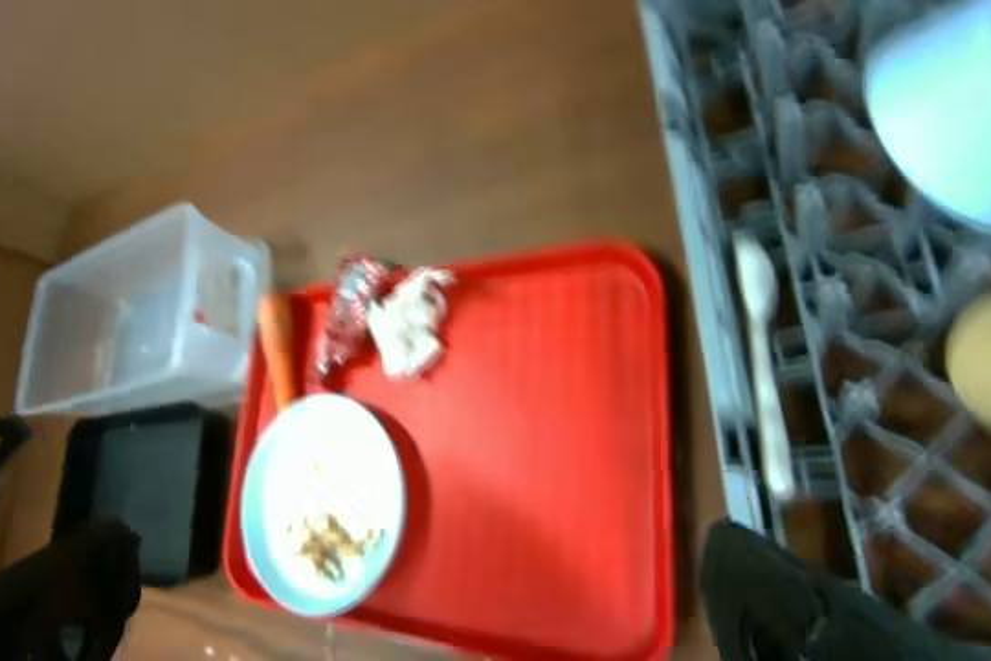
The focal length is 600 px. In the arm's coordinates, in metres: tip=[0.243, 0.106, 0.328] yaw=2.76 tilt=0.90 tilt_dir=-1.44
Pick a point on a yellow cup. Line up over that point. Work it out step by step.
Yellow cup: pixel (984, 358)
Going straight down, the gripper lands at: (709, 532)
Offset right in the picture ~ 0.127 m
Offset up in the picture ~ 0.070 m
Picture right, in the arm's axes = (cos(yaw), sin(yaw)) = (cos(2.76), sin(2.76)) = (-0.928, 0.372)
Picture up, in the arm's axes = (-sin(yaw), cos(yaw)) = (-0.372, -0.928)
Move = offset right * picture right + offset up * picture up = 0.127 * (-0.928, 0.372) + 0.070 * (-0.372, -0.928) = (-0.144, -0.018) m
New position = tip + move = (0.243, 0.106) + (-0.144, -0.018) = (0.099, 0.088) m
Distance to move = sqrt((-0.144)**2 + (-0.018)**2) = 0.145 m
Lined up to begin with (within 0.02 m)? 0.145 >= 0.02, so no
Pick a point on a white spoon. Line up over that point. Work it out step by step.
White spoon: pixel (764, 368)
Going straight down, the gripper lands at: (709, 532)
Offset right in the picture ~ 0.046 m
Offset up in the picture ~ 0.093 m
Picture right, in the arm's axes = (cos(yaw), sin(yaw)) = (cos(2.76), sin(2.76)) = (-0.928, 0.372)
Picture up, in the arm's axes = (-sin(yaw), cos(yaw)) = (-0.372, -0.928)
Move = offset right * picture right + offset up * picture up = 0.046 * (-0.928, 0.372) + 0.093 * (-0.372, -0.928) = (-0.077, -0.069) m
New position = tip + move = (0.243, 0.106) + (-0.077, -0.069) = (0.166, 0.037) m
Distance to move = sqrt((-0.077)**2 + (-0.069)**2) = 0.103 m
Lined up to begin with (within 0.02 m)? 0.103 >= 0.02, so no
